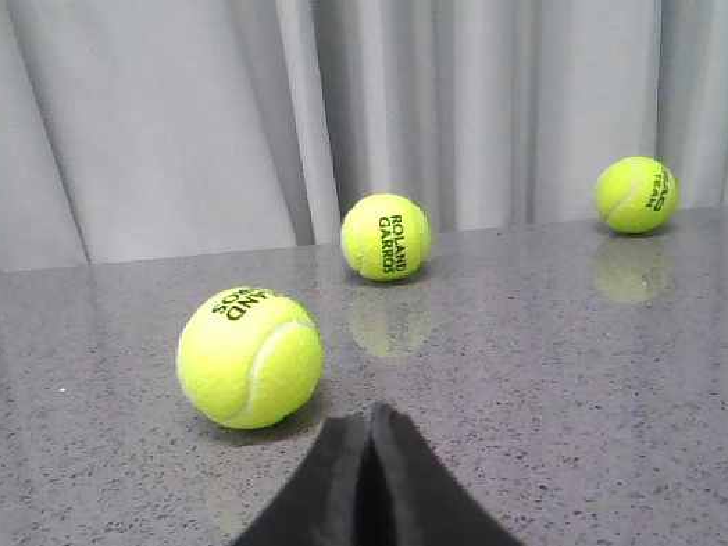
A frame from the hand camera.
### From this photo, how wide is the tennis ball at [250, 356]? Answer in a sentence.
Side to side, the width of the tennis ball at [250, 356] is about 68 mm.

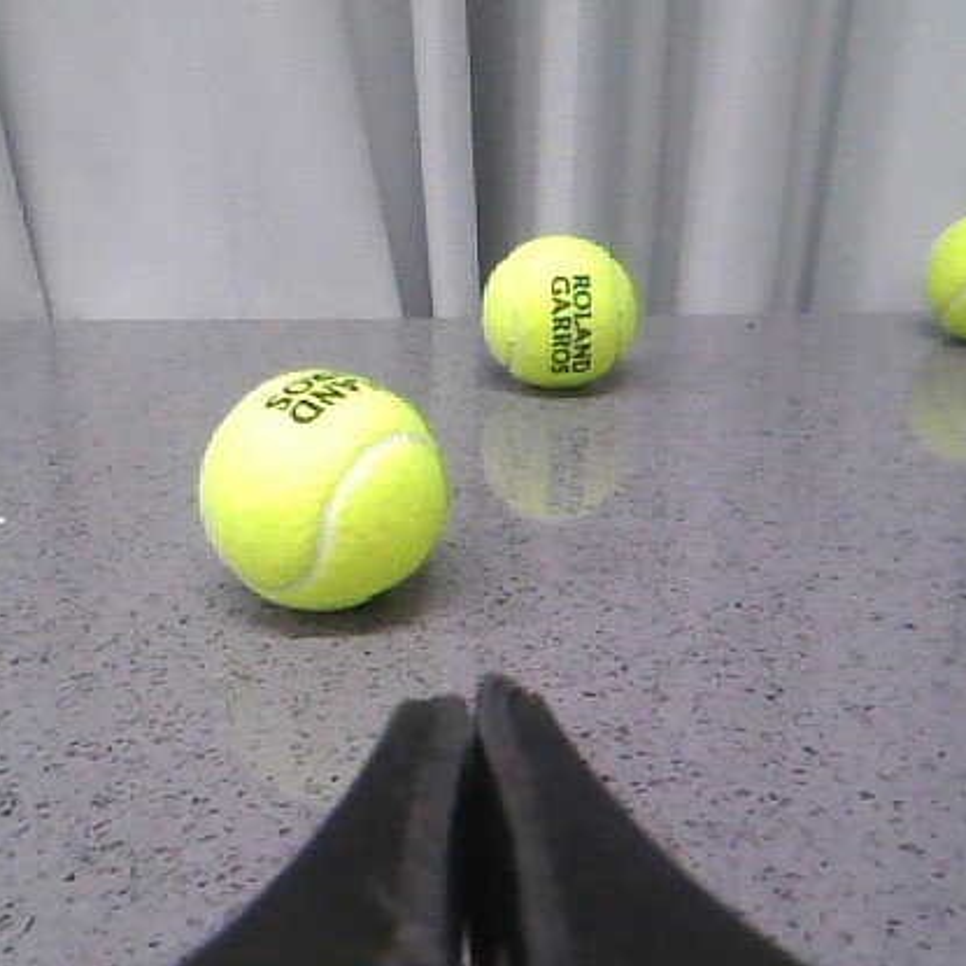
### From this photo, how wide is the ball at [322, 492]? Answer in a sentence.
Side to side, the width of the ball at [322, 492] is about 67 mm.

